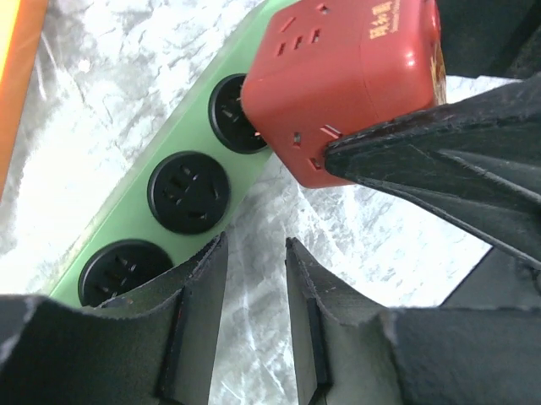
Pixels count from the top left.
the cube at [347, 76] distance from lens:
9.1 centimeters
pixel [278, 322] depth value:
20.0 centimeters
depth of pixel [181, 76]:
17.1 centimeters
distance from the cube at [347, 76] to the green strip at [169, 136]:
7.6 centimeters
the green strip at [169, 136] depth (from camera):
13.4 centimeters
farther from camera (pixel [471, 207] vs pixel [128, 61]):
Pixel [128, 61]
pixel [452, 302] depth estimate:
26.7 centimeters
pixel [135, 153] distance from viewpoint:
16.3 centimeters
